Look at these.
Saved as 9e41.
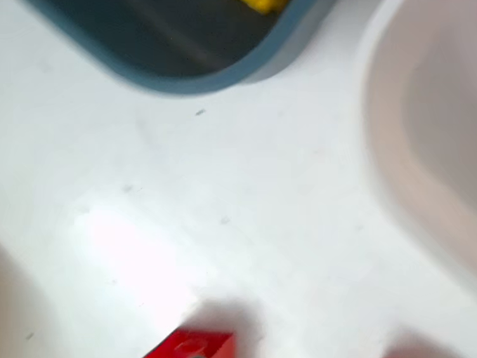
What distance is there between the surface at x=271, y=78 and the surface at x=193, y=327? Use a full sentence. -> In the real scene, the surface at x=271, y=78 and the surface at x=193, y=327 are separated by 125 mm, point to point.
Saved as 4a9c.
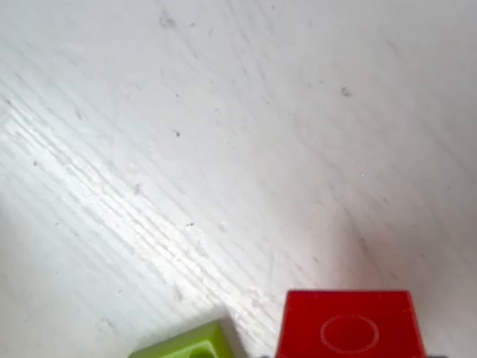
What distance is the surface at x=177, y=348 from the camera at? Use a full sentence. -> The picture puts the surface at x=177, y=348 at a depth of 140 mm.
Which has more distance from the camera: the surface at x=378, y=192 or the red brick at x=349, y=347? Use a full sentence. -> Between the surface at x=378, y=192 and the red brick at x=349, y=347, the one that lies farther from the camera is the surface at x=378, y=192.
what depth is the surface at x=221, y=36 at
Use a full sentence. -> Measured from the camera, the surface at x=221, y=36 is 122 mm away.
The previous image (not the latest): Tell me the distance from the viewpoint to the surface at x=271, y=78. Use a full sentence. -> The camera is separated from the surface at x=271, y=78 by 211 mm.
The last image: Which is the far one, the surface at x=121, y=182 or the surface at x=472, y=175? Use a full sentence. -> Of the surface at x=121, y=182 and the surface at x=472, y=175, the more distant from the viewpoint is the surface at x=121, y=182.
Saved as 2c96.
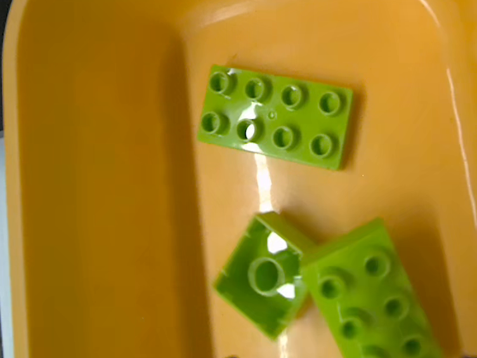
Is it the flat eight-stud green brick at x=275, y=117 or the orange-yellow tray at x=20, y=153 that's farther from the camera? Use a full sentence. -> Measured from the camera, the farther of the flat eight-stud green brick at x=275, y=117 and the orange-yellow tray at x=20, y=153 is the flat eight-stud green brick.
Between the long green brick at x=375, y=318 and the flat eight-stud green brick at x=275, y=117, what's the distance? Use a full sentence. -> Between the long green brick at x=375, y=318 and the flat eight-stud green brick at x=275, y=117, the distance is 82 mm.
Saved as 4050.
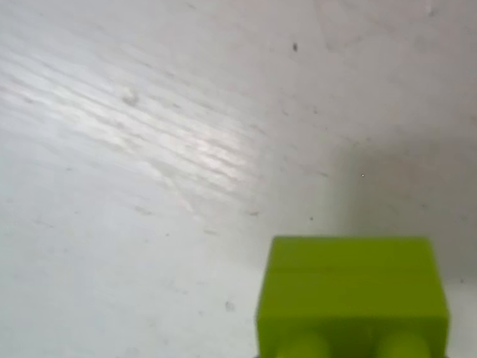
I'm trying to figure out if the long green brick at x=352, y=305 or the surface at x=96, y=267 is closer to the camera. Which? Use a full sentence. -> Checking the long green brick at x=352, y=305 against the surface at x=96, y=267, the one with less depth is the long green brick at x=352, y=305.
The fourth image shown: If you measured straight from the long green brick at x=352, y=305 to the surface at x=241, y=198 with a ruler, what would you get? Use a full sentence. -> The real-world distance between the long green brick at x=352, y=305 and the surface at x=241, y=198 is approximately 44 mm.
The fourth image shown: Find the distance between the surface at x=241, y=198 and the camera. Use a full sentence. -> The surface at x=241, y=198 appears at a camera distance of 109 mm.
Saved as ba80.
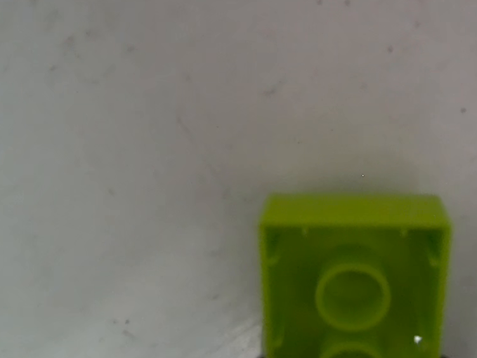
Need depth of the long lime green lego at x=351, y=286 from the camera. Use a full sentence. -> The camera is separated from the long lime green lego at x=351, y=286 by 75 mm.
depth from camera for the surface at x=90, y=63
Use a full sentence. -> The range from the camera to the surface at x=90, y=63 is 85 mm.
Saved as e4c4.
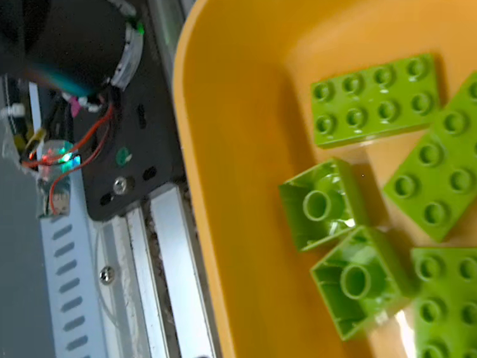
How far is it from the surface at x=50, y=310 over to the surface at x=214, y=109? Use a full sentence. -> The direct distance between the surface at x=50, y=310 and the surface at x=214, y=109 works out to 188 mm.
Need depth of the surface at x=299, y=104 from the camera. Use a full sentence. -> Relative to the camera, the surface at x=299, y=104 sits at a depth of 221 mm.
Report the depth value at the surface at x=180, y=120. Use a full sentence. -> In camera coordinates, the surface at x=180, y=120 has a depth of 182 mm.
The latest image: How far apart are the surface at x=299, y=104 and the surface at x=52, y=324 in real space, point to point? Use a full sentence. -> The straight-line distance between the surface at x=299, y=104 and the surface at x=52, y=324 is 204 mm.
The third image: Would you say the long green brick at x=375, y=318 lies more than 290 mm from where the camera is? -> No.
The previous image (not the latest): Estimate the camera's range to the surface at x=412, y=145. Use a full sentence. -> The range from the camera to the surface at x=412, y=145 is 77 mm.
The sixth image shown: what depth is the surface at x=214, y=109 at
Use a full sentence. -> The camera is separated from the surface at x=214, y=109 by 190 mm.
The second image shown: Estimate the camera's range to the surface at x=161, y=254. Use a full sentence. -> The surface at x=161, y=254 lies at roughly 143 mm from the camera.
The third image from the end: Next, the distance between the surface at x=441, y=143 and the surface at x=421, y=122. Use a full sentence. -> Measured in 3D, the distance from the surface at x=441, y=143 to the surface at x=421, y=122 is 7 mm.
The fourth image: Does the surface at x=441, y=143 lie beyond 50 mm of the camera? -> Yes.
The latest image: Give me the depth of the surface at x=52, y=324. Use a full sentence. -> The surface at x=52, y=324 appears at a camera distance of 307 mm.
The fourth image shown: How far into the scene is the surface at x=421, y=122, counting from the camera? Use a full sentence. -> The surface at x=421, y=122 lies at roughly 91 mm from the camera.
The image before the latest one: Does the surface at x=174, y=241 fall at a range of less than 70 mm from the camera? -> No.
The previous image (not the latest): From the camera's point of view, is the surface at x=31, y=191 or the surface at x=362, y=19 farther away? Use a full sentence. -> Between the surface at x=31, y=191 and the surface at x=362, y=19, the one that lies farther from the camera is the surface at x=31, y=191.
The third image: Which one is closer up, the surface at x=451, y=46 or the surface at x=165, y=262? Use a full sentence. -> Between the surface at x=451, y=46 and the surface at x=165, y=262, the one that comes first in depth is the surface at x=451, y=46.
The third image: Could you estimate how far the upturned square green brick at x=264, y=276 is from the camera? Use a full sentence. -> The upturned square green brick at x=264, y=276 is at a depth of 174 mm.
